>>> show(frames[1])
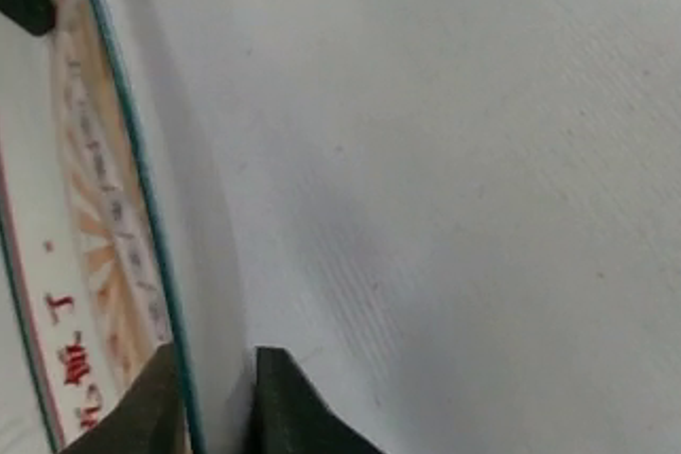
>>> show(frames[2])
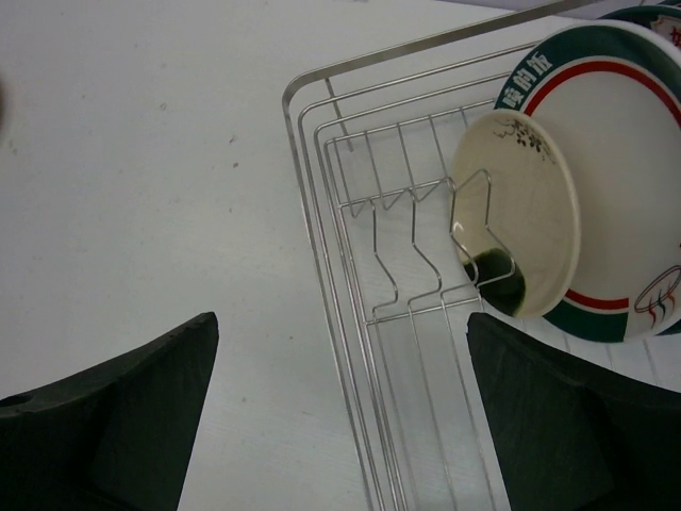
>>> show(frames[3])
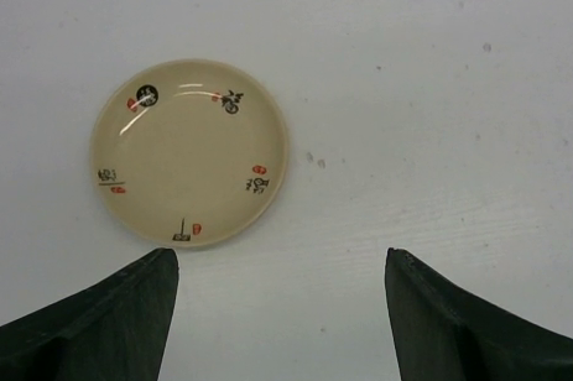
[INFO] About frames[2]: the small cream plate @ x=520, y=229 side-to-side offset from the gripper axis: Right by 12.8 cm
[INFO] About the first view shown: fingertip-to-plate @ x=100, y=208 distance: 7.9 cm
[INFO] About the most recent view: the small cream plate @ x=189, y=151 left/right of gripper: Left
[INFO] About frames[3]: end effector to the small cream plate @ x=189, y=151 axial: 19.4 cm
